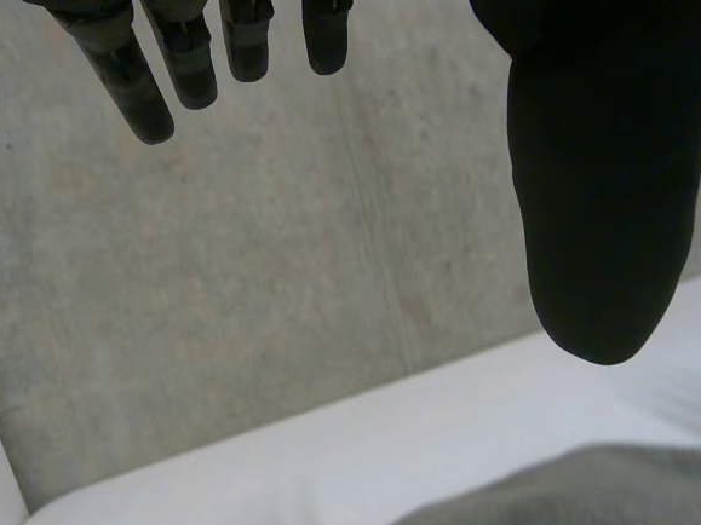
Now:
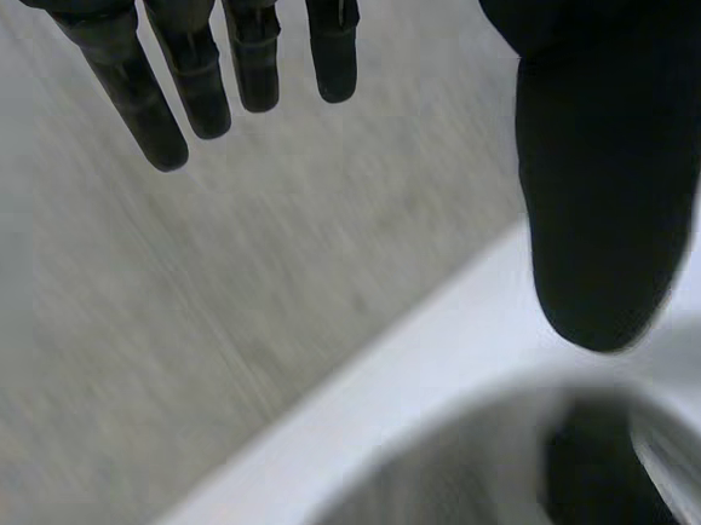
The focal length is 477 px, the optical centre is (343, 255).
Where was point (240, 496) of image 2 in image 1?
[370, 424]
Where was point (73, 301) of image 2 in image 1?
[281, 207]
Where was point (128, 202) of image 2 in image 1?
[350, 134]
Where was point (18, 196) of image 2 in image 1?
[266, 103]
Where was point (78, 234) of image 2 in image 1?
[302, 150]
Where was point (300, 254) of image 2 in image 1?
[483, 229]
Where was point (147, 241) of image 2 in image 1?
[354, 173]
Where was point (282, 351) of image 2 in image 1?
[437, 312]
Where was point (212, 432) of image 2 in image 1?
[355, 360]
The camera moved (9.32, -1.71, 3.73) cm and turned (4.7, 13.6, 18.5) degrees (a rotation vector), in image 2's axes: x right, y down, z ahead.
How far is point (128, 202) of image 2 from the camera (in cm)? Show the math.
Match in image 1: (350, 134)
Lens distortion: small
Without the rotation = (350, 134) rotated by (-4.7, -13.6, -18.5) degrees = (204, 194)
Disparity in x = 204 - 128 = 76 px
Pixels from centre = 204 - 343 = -139 px
Depth = (focal length * move right - pixels from centre * move ahead) / disparity = (477 * 9.32 - (-139) * 3.73) / 76 = (4445.64 - (-518.47)) / 76 = 4964.11 / 76 = 65.3 cm
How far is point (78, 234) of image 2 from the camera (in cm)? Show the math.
Match in image 1: (302, 150)
Lens distortion: small
Without the rotation = (302, 150) rotated by (-4.7, -13.6, -18.5) degrees = (160, 223)
Disparity in x = 160 - 78 = 82 px
Pixels from centre = 160 - 343 = -183 px
Depth = (focal length * move right - pixels from centre * move ahead) / disparity = (477 * 9.32 - (-183) * 3.73) / 82 = (4445.64 - (-682.59)) / 82 = 5128.23 / 82 = 62.5 cm
